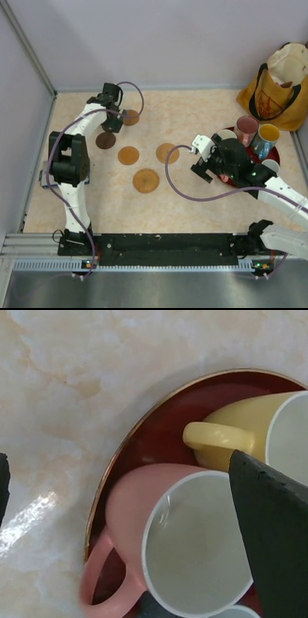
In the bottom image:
The arm's lateral step to align the jaws with the pale yellow cup at 298,441 is thirteen centimetres to the right.
Judging by eye, the red tray at 129,437 is twenty-eight centimetres from the camera.
Along the gripper's pointing direction, the pale yellow cup at 298,441 lies ahead of the fingertips by eight centimetres.
The straight-line distance between the gripper tips and the pink cup at 186,554 is fourteen centimetres.
